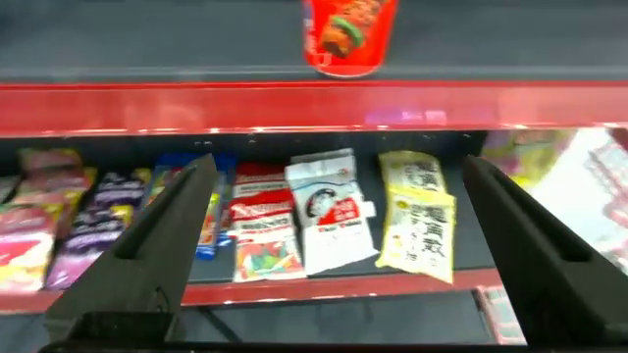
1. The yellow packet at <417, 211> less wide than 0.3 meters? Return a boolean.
True
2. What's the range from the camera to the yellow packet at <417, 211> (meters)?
Approx. 0.647 meters.
